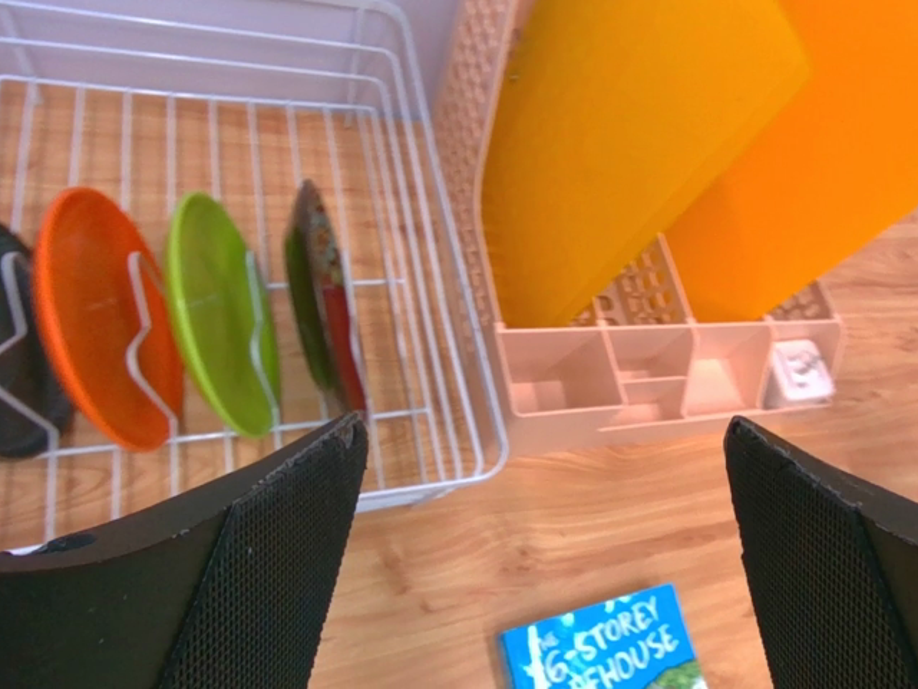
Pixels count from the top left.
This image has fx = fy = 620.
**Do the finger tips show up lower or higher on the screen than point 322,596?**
Higher.

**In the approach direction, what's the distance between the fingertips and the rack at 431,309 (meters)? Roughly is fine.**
About 0.27 meters.

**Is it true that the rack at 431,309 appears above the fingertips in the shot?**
Yes.

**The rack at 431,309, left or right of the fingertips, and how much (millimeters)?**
Left 98 millimeters.

